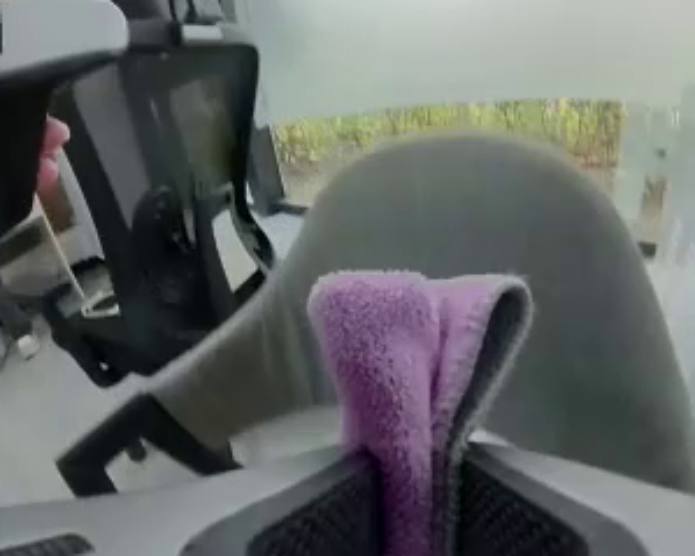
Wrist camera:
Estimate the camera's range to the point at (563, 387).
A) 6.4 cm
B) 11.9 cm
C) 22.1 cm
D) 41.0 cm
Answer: C)
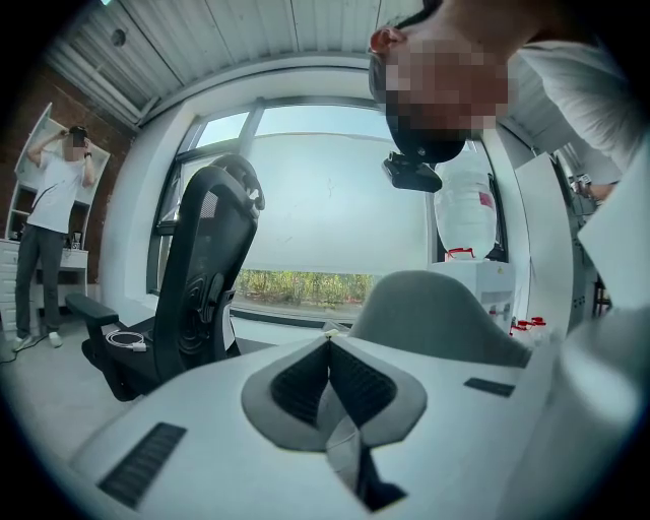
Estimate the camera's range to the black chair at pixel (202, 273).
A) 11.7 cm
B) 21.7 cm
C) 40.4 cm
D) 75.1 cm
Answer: C)
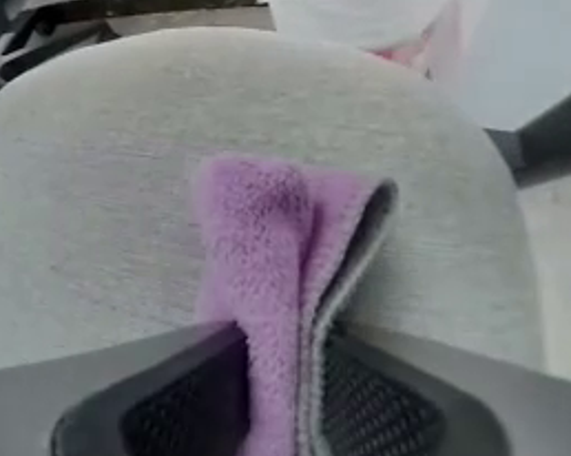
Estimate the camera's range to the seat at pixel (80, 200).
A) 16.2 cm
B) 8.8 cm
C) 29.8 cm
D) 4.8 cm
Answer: A)
